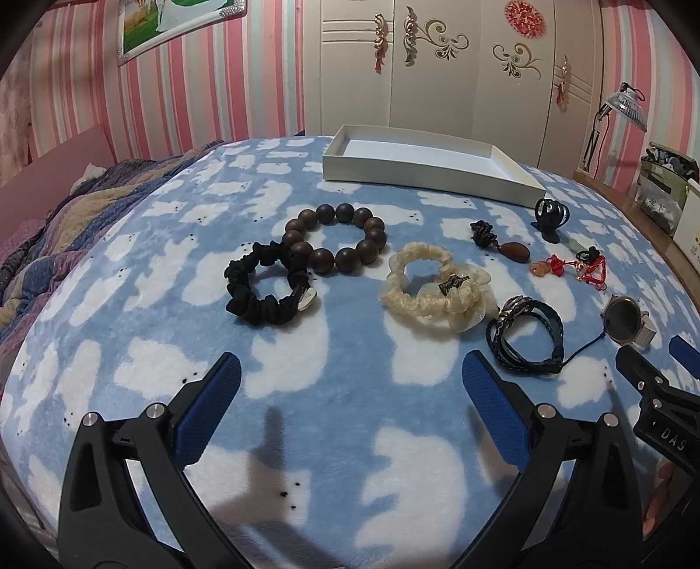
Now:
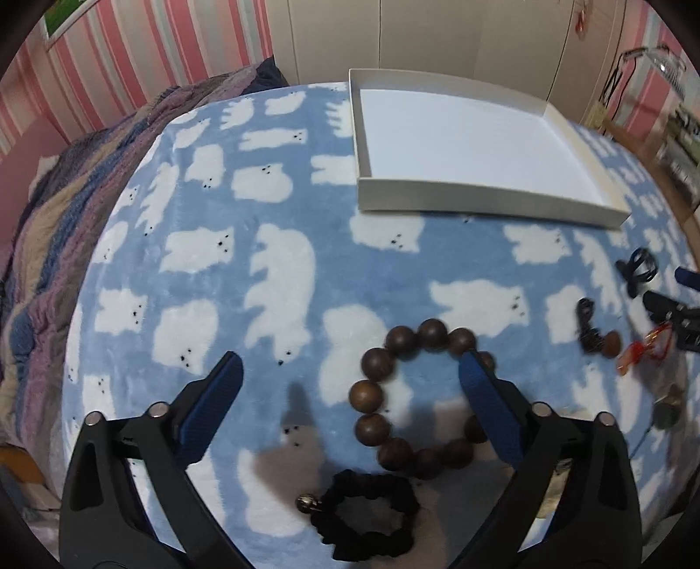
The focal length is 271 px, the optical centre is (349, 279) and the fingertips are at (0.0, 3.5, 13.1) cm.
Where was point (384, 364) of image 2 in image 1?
[311, 218]
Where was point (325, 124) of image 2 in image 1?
[320, 152]
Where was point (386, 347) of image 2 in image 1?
[314, 212]
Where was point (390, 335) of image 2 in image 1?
[319, 208]
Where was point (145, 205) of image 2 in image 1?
[199, 174]
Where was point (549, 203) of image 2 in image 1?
[456, 176]
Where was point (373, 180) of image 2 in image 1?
[331, 157]
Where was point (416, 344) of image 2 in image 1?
[333, 216]
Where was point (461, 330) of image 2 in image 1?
[362, 209]
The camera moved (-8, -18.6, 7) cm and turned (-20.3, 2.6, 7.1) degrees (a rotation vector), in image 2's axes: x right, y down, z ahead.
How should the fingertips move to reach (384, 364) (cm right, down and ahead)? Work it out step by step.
Same point in image 1: (311, 218)
Lens distortion: small
With the camera's turn undone = (311, 218) rotated by (20.3, -2.6, -7.1) degrees = (276, 110)
Disparity in y = 110 - 364 = -254 px
Pixels from centre = 110 - 279 = -169 px
Depth = (focal length * move down - pixels from centre * move ahead) / disparity = (271 * (-18.6) - (-169) * 7) / (-254) = (-5040.6 - (-1183)) / (-254) = -3857.6 / (-254) = 15.2 cm
Right of the camera ≈ 2.0 cm
Down from the camera ≈ 5.0 cm
Offset = (right, down, depth) - fingertips = (2.0, 5.0, 15.2) - (0.0, 3.5, 13.1) = (2.0, 1.5, 2.1) cm
If I closed now, would that point be between the fingertips? no
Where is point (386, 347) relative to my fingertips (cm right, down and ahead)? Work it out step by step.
Same point in image 1: (314, 212)
Lens distortion: small
With the camera's turn undone = (314, 212) rotated by (20.3, -2.6, -7.1) degrees = (278, 101)
Disparity in y = 101 - 347 = -246 px
Pixels from centre = 101 - 279 = -178 px
Depth = (focal length * move down - pixels from centre * move ahead) / disparity = (271 * (-18.6) - (-178) * 7) / (-246) = (-5040.6 - (-1246)) / (-246) = -3794.6 / (-246) = 15.4 cm
Right of the camera ≈ 2.2 cm
Down from the camera ≈ 4.0 cm
Offset = (right, down, depth) - fingertips = (2.2, 4.0, 15.4) - (0.0, 3.5, 13.1) = (2.2, 0.5, 2.3) cm
If I closed now, would that point be between the fingertips? no
